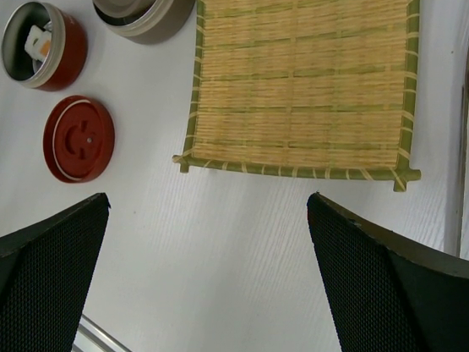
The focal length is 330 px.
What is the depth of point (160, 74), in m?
0.40
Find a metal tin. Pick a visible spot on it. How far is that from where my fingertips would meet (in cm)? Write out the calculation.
Where the fingertips would meet: pixel (205, 199), depth ≈ 14.9 cm
Metal tin: pixel (58, 71), depth ≈ 43.0 cm
Ahead = object depth − fingertip depth = 43.0 − 14.9 = 28.1 cm
Right of the fingertips ≈ -19.8 cm
Down from the fingertips ≈ -12.8 cm
Total distance = √(ahead² + right² + down²) = √(28.1² + (-19.8)² + (-12.8)²) = 36.7 cm
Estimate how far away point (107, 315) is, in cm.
41.0
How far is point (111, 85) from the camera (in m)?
0.43
